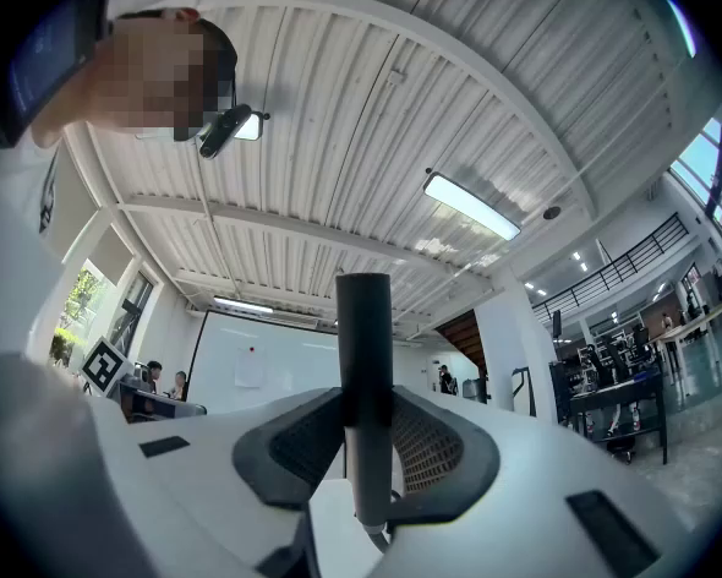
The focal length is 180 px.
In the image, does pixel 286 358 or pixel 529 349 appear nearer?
pixel 286 358

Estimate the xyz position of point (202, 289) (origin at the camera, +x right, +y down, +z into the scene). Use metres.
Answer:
(-3.396, -0.013, 3.278)

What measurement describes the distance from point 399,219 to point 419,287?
1537mm

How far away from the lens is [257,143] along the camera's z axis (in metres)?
1.25

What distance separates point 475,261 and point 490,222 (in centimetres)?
81.3

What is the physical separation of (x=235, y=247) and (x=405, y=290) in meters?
2.88

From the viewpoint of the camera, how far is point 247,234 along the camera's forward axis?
7.183 feet

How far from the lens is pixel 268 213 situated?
1.89 meters

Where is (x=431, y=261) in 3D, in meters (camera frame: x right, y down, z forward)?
(0.983, -0.392, 2.457)

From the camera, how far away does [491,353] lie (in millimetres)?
2697

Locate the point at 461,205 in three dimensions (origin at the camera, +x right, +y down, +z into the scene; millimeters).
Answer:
(855, -726, 1374)

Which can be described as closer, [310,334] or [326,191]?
[310,334]

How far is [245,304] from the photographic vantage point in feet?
10.90

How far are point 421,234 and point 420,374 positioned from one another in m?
4.30

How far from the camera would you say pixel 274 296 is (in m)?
3.33

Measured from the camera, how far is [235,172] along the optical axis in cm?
144.9

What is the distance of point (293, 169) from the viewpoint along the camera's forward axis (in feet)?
4.92

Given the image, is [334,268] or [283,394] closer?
[283,394]

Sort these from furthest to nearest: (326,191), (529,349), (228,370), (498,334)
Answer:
(498,334), (529,349), (326,191), (228,370)

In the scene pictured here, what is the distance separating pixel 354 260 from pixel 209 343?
1.99 metres

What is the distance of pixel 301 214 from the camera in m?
1.95

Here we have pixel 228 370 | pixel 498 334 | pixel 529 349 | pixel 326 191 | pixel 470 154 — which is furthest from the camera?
pixel 498 334

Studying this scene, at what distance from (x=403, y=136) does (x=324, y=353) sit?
75.35 inches
